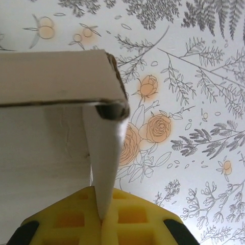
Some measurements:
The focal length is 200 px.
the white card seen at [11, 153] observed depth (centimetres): 13.7
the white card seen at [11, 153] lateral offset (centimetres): left by 6.1
